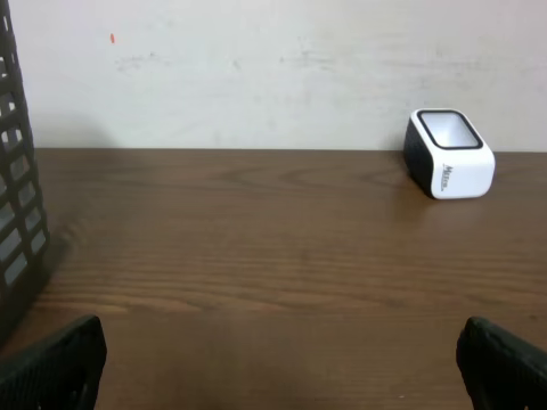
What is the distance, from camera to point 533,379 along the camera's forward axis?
0.218ft

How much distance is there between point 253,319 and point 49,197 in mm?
333

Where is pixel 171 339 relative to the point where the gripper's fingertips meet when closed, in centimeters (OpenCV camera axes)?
(-8.2, 7.3, 19.8)

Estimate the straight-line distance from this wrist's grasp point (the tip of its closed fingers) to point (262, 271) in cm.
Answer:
27.1

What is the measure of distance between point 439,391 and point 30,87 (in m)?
0.652

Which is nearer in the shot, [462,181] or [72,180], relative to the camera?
[462,181]

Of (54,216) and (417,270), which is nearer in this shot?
(417,270)

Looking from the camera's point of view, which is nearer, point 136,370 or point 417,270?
point 136,370

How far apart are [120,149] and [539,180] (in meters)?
0.656

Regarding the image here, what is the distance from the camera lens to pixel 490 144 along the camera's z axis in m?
0.630

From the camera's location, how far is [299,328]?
0.999 ft

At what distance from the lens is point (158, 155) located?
0.594 metres

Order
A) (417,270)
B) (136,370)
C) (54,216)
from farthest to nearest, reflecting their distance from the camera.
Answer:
(54,216)
(417,270)
(136,370)

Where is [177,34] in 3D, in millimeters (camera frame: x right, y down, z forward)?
(-136, -241, 525)

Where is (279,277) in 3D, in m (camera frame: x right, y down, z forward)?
(0.006, 0.070, 0.356)

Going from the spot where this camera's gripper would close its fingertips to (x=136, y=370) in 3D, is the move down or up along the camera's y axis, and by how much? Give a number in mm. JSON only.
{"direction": "down", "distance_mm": 87}

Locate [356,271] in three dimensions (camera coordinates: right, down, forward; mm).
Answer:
(82, 66, 365)

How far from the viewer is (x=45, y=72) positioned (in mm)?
549

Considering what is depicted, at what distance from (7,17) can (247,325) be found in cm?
28.6

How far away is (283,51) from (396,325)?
0.410 m

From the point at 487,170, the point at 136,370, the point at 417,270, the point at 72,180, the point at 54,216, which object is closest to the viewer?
the point at 136,370

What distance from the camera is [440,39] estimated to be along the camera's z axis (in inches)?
21.13

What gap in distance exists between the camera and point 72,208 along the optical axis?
45.4 centimetres

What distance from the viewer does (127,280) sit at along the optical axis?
1.144 feet

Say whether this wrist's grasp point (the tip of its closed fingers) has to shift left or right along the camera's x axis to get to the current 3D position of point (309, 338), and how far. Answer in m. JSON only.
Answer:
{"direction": "right", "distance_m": 0.028}

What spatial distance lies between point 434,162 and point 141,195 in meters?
0.377

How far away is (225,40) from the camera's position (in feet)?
1.742
